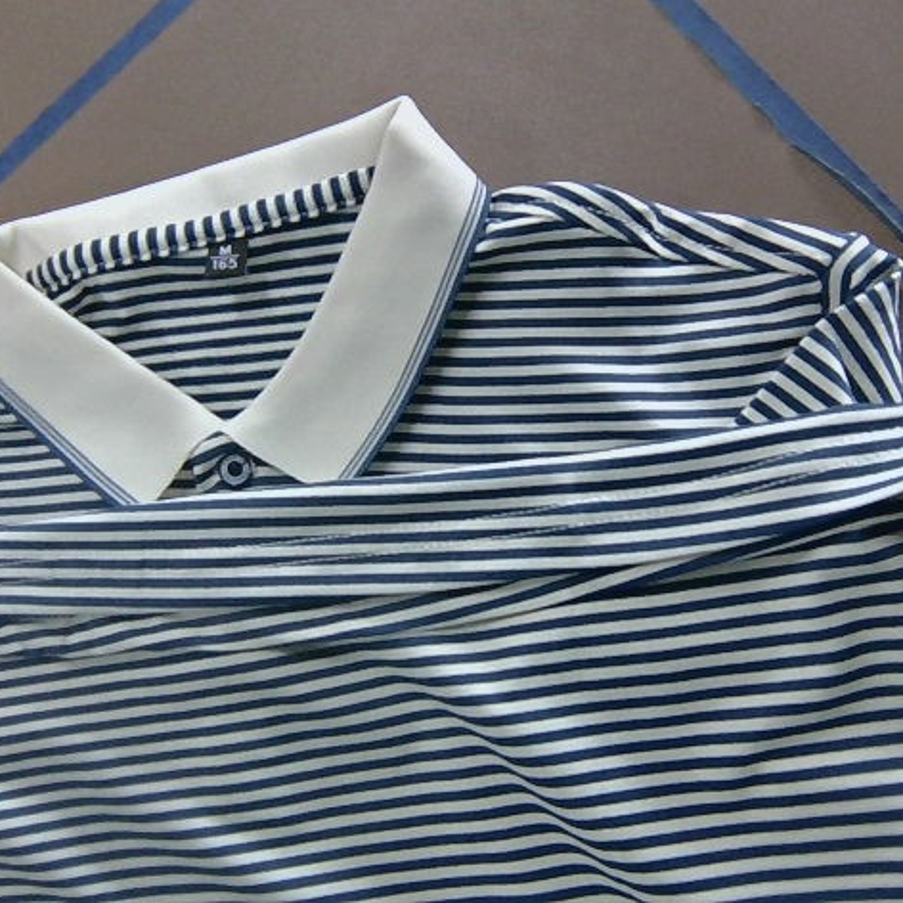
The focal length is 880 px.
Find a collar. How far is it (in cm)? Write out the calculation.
Position in the image: (100, 406)
Endpoints: (9, 404), (468, 257)
Span in pixels = sqrt((468 - 9)^2 + (404 - 257)^2) = 482 px
Real span: about 16.9 cm
Depth = focal length * real span / span in pixels = 880 * 16.9 / 482 = 30.9 cm
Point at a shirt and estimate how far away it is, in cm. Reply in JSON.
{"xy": [389, 528], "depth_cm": 27.4}
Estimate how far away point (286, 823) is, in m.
0.277
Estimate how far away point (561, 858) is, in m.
0.260
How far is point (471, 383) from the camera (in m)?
0.284
